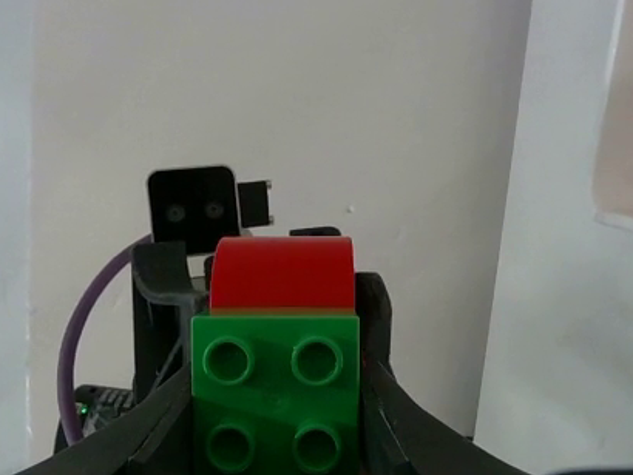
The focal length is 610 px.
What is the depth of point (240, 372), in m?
0.119
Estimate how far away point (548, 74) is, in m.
0.556
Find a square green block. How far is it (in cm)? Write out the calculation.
Location: (275, 380)
Edge pixels: (193, 397), (358, 397)
Apparent size = 358 - 193 = 165 px
True size ≈ 3.1 cm
Distance = focal length × true size / apparent size = 610 × 3.1 / 165 = 11.5 cm
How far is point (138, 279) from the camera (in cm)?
22.6
